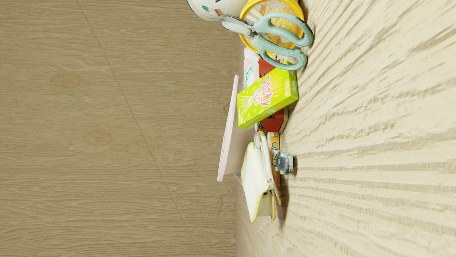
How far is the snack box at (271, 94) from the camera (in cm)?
68.4
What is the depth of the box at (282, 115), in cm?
77.6
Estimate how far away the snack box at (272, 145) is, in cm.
83.5
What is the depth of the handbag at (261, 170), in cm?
73.3
